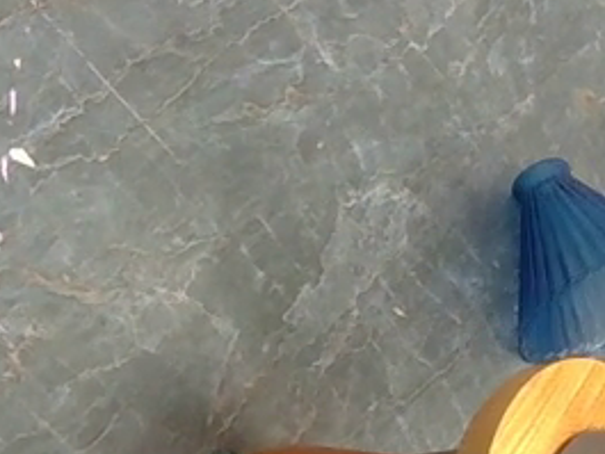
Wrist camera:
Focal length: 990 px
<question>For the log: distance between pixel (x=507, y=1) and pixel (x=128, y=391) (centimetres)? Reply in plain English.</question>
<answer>I'd say 30.8 cm.</answer>
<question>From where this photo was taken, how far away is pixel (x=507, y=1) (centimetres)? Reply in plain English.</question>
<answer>Somewhere near 52.8 cm.</answer>
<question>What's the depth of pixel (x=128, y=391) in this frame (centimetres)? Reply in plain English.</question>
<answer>Maybe 33.1 cm.</answer>
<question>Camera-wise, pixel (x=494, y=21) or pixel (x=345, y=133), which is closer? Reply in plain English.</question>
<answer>Closer: pixel (x=345, y=133)</answer>
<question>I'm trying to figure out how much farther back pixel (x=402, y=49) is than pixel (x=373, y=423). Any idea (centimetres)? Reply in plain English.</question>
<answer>Just about 7.0 cm.</answer>
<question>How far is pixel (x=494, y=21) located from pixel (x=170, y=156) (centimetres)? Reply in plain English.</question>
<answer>I get 22.2 cm.</answer>
